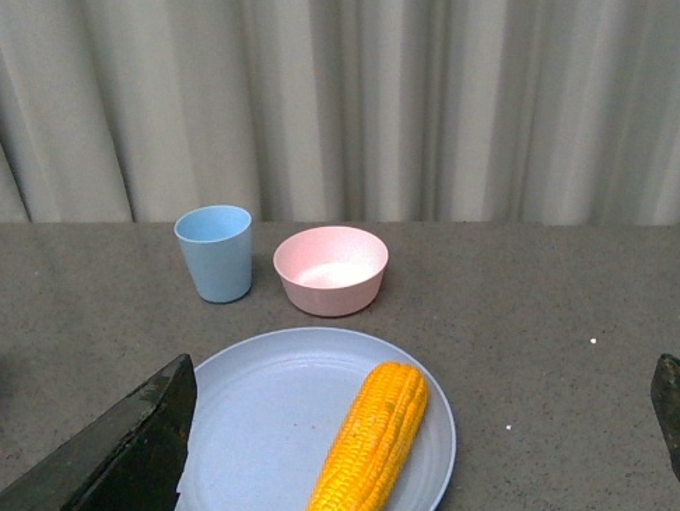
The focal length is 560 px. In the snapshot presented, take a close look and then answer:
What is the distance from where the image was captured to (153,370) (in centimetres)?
51.3

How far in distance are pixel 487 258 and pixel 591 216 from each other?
193mm

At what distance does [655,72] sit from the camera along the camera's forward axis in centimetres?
64.0

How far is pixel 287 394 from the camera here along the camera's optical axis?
46.7 centimetres

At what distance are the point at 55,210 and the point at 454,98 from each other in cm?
54.2

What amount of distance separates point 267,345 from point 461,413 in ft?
0.571

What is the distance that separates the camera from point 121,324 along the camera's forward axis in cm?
57.1

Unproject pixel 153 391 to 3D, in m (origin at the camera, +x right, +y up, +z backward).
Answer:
(-0.029, -0.021, -0.088)

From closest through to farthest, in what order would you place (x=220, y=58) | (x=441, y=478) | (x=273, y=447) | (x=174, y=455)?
(x=174, y=455) → (x=441, y=478) → (x=273, y=447) → (x=220, y=58)

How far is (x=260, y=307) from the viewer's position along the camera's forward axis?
0.585 m

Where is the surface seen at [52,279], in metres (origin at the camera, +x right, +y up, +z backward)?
(-0.326, -0.027, -0.646)

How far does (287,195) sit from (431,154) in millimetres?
198

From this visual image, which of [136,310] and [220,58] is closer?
[136,310]

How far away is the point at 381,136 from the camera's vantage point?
700mm

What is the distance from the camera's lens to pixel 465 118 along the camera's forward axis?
2.211 feet

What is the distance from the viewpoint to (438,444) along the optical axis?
1.309ft

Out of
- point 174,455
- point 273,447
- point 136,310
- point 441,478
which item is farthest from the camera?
point 136,310

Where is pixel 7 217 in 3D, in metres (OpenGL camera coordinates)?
(-0.446, 0.051, -0.765)

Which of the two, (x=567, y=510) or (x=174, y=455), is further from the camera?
(x=567, y=510)

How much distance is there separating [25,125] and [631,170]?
0.765 metres

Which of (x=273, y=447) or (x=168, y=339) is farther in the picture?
(x=168, y=339)

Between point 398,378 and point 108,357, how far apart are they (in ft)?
0.918

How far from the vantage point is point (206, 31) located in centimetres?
62.2
